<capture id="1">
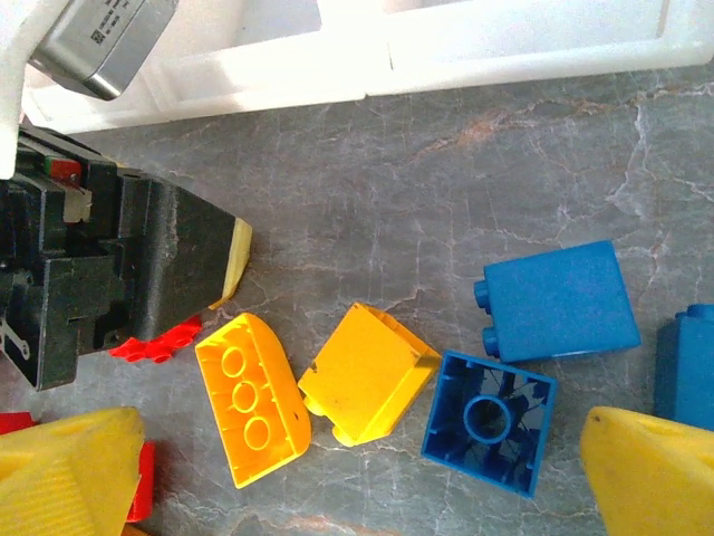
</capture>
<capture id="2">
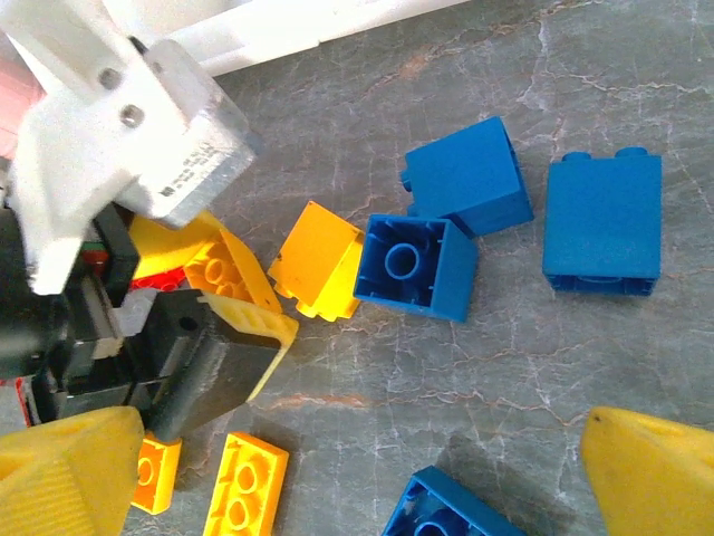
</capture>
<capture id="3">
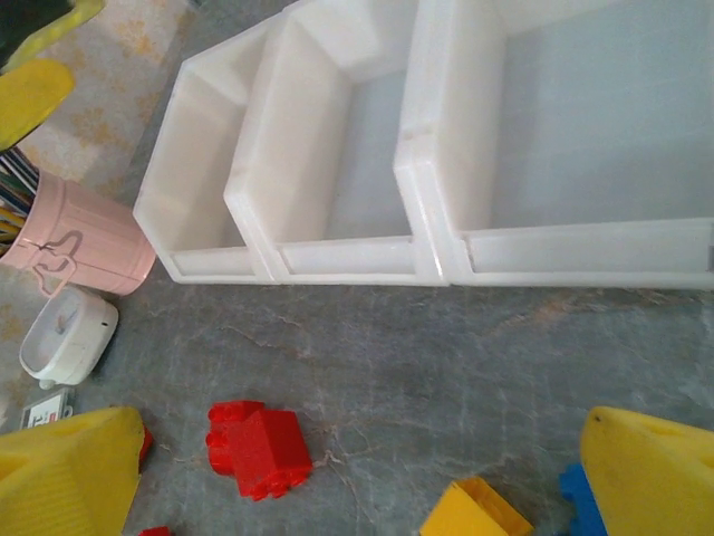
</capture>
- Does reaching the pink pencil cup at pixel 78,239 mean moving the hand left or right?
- left
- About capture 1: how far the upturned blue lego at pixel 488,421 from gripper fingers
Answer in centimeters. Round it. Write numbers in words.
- six centimetres
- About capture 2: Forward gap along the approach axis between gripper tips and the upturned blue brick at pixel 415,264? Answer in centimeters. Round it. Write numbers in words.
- seven centimetres
